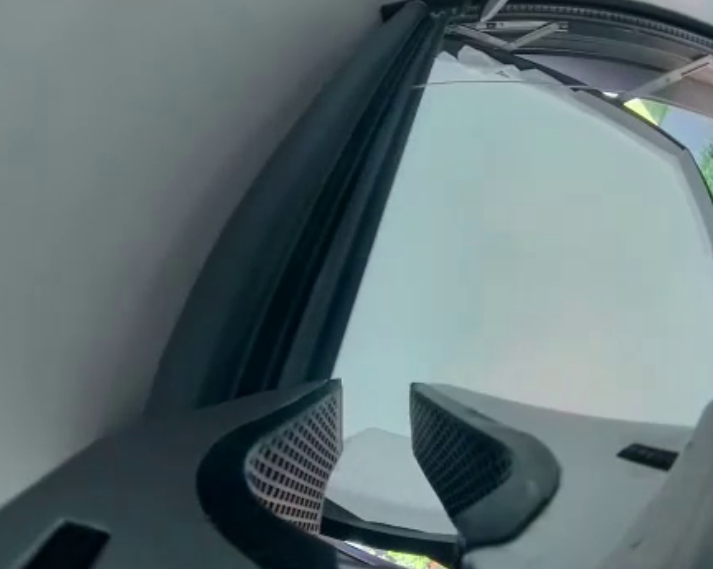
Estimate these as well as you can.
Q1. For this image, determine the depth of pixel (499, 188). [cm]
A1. That's 30.2 cm.

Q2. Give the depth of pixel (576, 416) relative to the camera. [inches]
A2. The camera is 7.9 in from pixel (576, 416).

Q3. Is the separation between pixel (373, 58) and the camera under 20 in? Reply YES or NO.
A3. YES

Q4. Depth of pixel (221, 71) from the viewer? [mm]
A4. Estimated at 185 mm.

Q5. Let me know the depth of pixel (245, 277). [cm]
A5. Close to 15.2 cm.

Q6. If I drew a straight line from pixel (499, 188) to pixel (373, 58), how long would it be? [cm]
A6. Around 24.2 cm, point to point.

